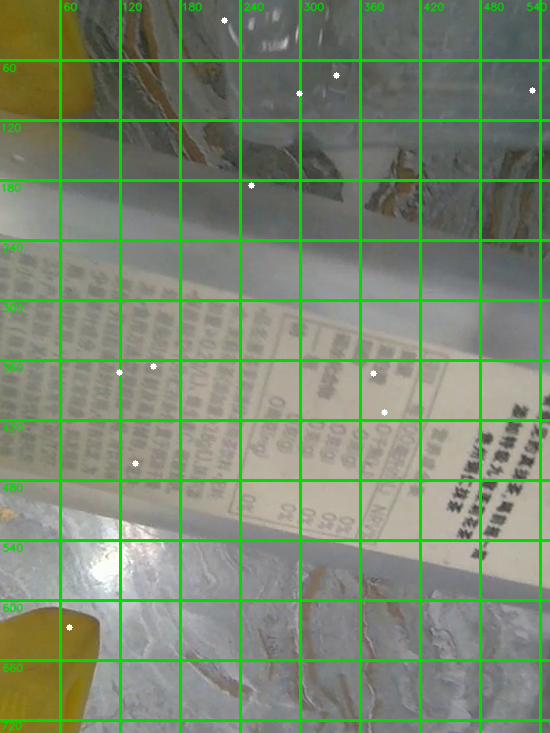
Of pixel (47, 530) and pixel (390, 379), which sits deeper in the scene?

pixel (47, 530)

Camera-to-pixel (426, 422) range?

Looks like 6.9 centimeters.

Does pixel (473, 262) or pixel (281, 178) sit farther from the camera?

pixel (281, 178)

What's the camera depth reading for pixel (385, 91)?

About 11.2 centimeters from the camera.

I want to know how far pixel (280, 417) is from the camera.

6.8 centimeters or so.

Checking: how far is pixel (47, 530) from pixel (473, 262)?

That's roughly 12.5 centimeters.

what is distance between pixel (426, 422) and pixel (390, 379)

My estimate is 0.8 centimeters.

